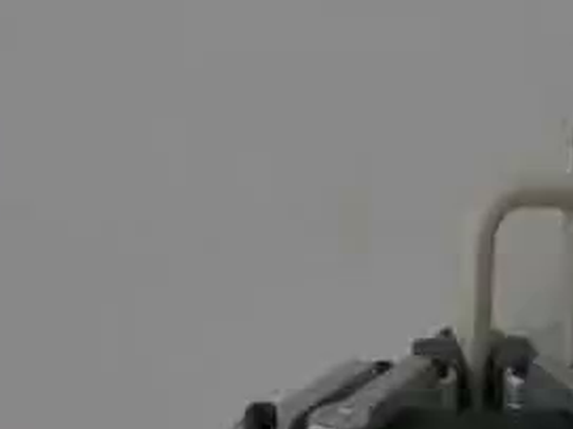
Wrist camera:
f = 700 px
Does the spot at 360,197 lie beyond 140 cm of the camera?
Answer:
no
Is the spot at 280,104 out past 100 cm from the camera?
Answer:
no
the spot at 288,148 or the spot at 13,326 nearer to camera
Answer:
That would be the spot at 288,148.
the depth at the spot at 335,174? [centimeters]
Answer:
That's 55.5 cm.
Q: distance between the spot at 280,104 and the spot at 153,138? [centimeters]
Answer:
I get 11.3 cm.
Give me the depth of the spot at 153,138. [centimeters]
Answer:
It's roughly 60.8 cm from the lens.
Depth to the spot at 75,43, please. [centimeters]
Answer:
It's roughly 61.8 cm from the lens.
